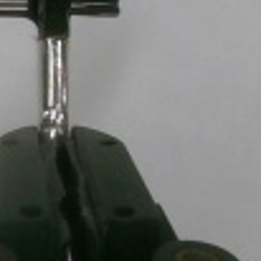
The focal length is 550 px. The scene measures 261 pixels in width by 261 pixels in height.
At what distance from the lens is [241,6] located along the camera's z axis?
0.20 m

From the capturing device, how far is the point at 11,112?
0.16m

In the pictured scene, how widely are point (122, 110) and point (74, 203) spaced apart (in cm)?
8.3

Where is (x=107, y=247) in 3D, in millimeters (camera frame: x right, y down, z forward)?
(-3, 16, 78)

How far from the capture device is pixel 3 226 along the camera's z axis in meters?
0.08

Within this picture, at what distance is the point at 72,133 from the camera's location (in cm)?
11.2

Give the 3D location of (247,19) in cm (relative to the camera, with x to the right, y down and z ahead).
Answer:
(3.7, -3.7, 19.7)

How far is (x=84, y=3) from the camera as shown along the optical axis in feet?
0.36

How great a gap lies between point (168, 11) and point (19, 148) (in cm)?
10.4

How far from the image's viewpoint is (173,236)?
0.273ft

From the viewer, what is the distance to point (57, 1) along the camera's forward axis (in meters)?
0.10

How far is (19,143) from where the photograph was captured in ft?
0.34

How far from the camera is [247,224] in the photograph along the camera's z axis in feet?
0.57

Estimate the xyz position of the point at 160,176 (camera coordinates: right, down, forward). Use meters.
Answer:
(0.008, 0.014, 0.170)
